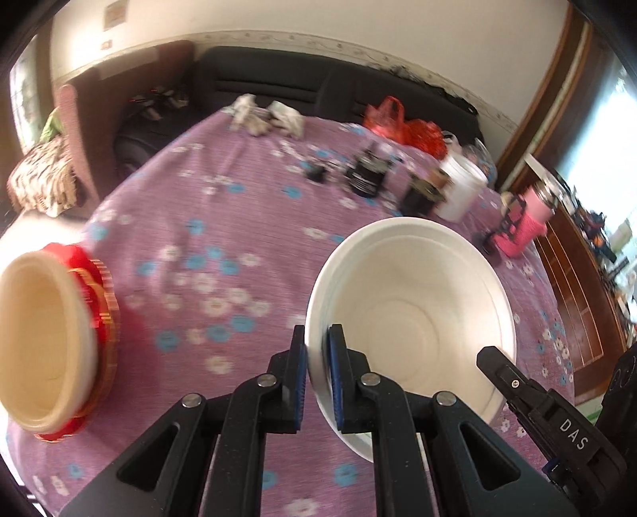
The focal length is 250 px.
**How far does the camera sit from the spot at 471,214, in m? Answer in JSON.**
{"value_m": 0.447}

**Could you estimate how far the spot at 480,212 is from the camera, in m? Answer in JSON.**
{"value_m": 0.466}

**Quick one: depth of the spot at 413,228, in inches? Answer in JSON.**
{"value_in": 5.9}

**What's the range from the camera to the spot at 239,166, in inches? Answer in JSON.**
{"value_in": 14.3}

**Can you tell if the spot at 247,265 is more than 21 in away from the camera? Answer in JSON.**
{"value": false}

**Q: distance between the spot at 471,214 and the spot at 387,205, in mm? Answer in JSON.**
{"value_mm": 228}

